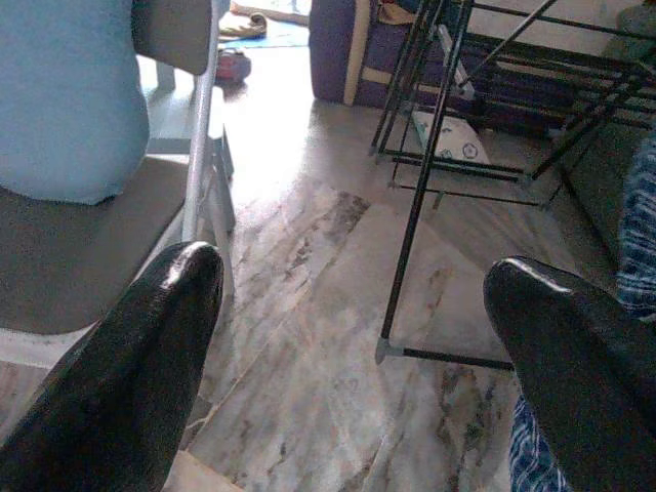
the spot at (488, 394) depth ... 863 millimeters
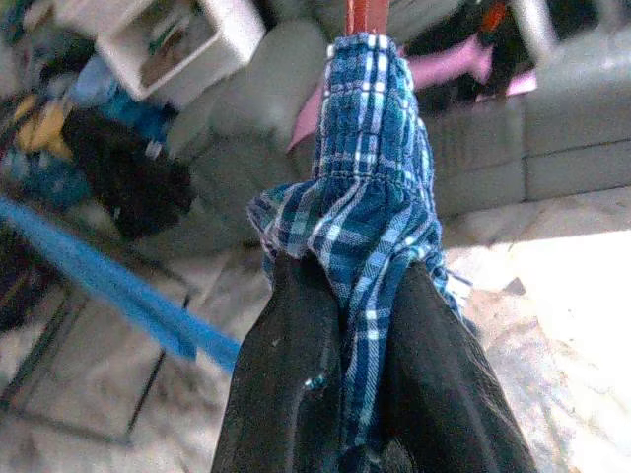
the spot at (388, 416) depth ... 61 millimeters
